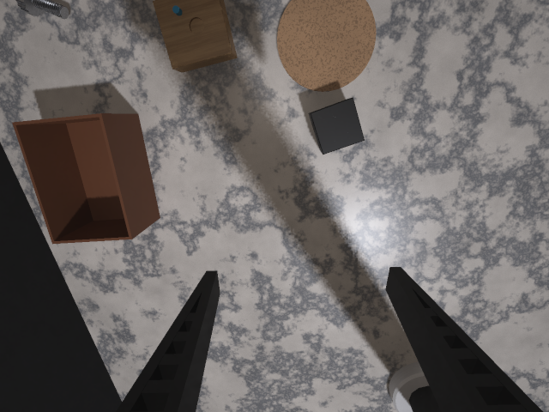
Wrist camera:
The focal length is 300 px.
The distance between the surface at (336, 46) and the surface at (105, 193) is 12.3 inches.
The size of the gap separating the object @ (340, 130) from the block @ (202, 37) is 3.7 inches.
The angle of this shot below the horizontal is 73°.
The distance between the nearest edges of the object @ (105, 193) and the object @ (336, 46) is 6.6 inches.
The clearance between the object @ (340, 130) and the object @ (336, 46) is 0.5 inches.
